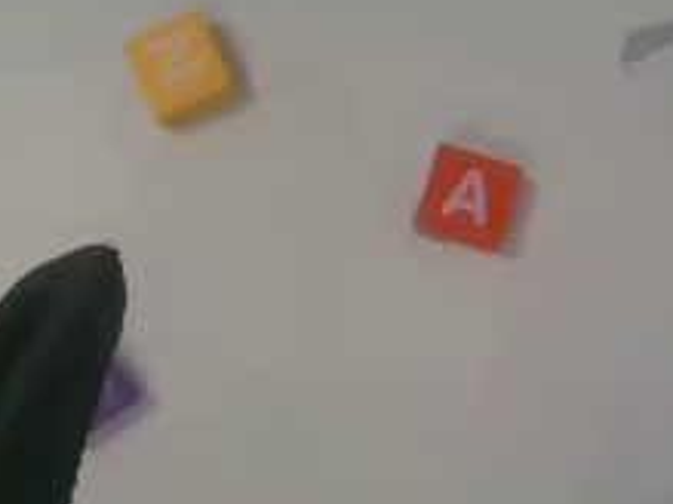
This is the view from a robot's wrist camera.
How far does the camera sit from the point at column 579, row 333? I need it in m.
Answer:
0.343
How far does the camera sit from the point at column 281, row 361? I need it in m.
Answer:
0.349
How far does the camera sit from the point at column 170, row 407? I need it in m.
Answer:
0.350
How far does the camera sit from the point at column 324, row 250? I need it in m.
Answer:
0.353
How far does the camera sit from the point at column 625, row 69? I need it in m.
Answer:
0.353
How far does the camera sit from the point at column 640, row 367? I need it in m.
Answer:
0.340
